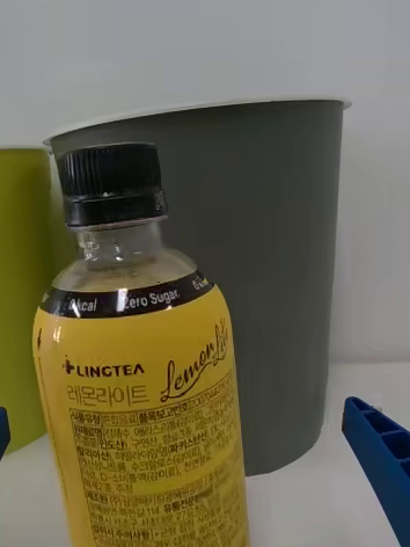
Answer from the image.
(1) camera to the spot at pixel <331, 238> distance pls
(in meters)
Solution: Roughly 0.299 m.
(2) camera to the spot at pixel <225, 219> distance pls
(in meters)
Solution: Roughly 0.246 m.
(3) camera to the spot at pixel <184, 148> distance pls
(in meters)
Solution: Roughly 0.230 m.
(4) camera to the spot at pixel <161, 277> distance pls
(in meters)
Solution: Roughly 0.123 m.
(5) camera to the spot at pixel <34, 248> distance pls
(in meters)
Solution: Roughly 0.343 m.
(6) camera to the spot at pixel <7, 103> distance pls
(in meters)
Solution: Roughly 0.416 m.
